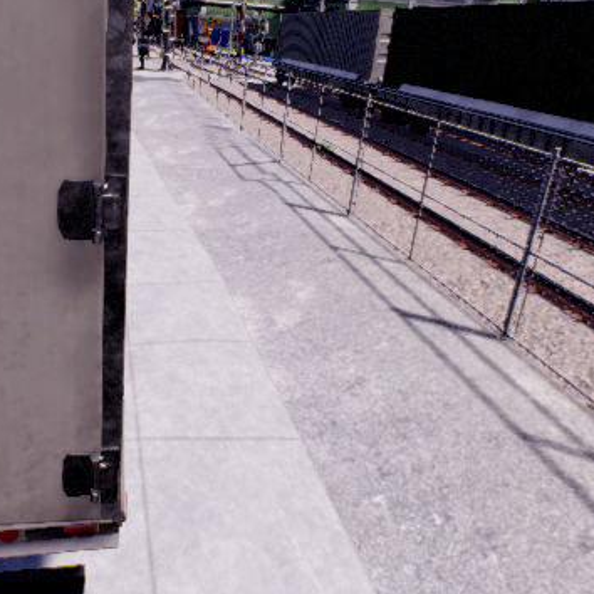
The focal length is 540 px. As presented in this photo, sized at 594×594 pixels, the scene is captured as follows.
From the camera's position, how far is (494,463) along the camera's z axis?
4.96 meters

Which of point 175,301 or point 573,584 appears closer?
point 573,584

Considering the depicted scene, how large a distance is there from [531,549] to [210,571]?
7.61ft

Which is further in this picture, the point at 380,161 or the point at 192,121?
the point at 192,121

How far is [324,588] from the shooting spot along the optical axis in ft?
11.2

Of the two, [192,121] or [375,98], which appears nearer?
[192,121]

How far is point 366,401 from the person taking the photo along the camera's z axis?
5.70 metres

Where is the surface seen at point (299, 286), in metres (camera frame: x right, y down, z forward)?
(-0.01, -0.20, 7.69)

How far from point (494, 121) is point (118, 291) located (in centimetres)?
1401

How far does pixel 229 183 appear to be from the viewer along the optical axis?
1226 centimetres

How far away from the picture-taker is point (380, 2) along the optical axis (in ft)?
212

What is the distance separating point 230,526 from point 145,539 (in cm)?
54

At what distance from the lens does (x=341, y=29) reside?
21710 mm

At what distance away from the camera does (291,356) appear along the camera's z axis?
6.29 metres

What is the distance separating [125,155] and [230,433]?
3108mm

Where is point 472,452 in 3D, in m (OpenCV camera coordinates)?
(1.41, 1.24, 5.08)

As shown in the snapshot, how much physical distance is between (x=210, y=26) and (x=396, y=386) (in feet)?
262

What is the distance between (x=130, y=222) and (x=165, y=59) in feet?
94.1

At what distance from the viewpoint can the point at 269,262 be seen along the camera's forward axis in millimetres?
8394

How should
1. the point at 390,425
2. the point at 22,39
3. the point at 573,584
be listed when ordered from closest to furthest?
1. the point at 22,39
2. the point at 573,584
3. the point at 390,425

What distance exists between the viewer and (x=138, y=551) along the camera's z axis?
337cm

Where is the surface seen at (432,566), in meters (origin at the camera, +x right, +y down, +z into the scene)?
(0.88, 1.81, 4.29)

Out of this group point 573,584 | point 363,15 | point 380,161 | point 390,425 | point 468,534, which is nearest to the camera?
point 573,584
